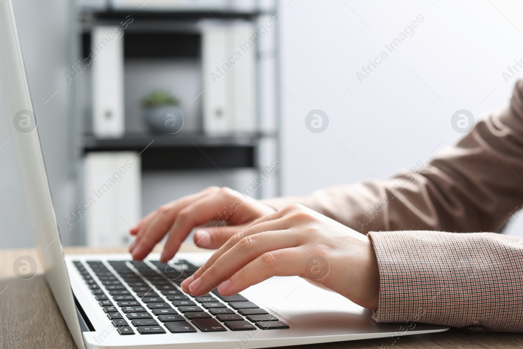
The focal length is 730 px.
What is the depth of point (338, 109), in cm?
211.6
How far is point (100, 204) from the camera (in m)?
1.892
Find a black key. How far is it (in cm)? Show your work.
Position in the image: (208, 325)
Edge pixels: (192, 321), (227, 330)
Size in pixels = √((227 − 192)² + (330 − 321)²) = 36 px
Actual size ≈ 2.6 cm
Depth = focal length × actual size / size in pixels = 730 × 2.6 / 36 = 52.7 cm
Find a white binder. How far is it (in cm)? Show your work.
Position in the image: (108, 81)
Edge pixels: (107, 26), (109, 137)
Size in pixels = √((109 − 107)² + (137 − 26)²) = 111 px
Actual size ≈ 28.4 cm
Depth = focal length × actual size / size in pixels = 730 × 28.4 / 111 = 186.8 cm
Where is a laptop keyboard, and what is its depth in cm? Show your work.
Position in the image: (167, 300)
Edge pixels: (74, 265), (287, 328)
Size in pixels = √((287 − 74)² + (328 − 265)²) = 222 px
Actual size ≈ 17.8 cm
Depth = focal length × actual size / size in pixels = 730 × 17.8 / 222 = 58.5 cm
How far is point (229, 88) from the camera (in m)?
1.901
